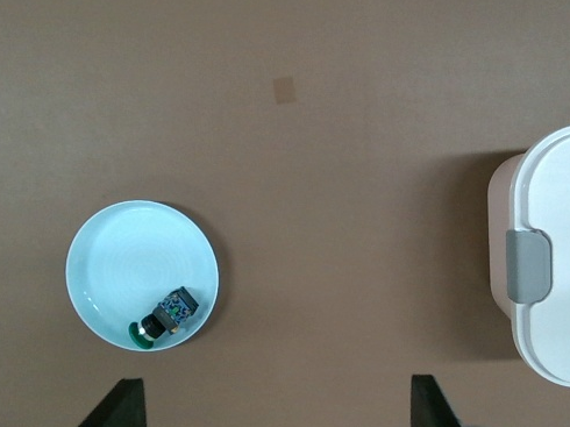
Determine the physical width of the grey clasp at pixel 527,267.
3.7 cm.
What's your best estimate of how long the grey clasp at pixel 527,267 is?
6.6 cm.
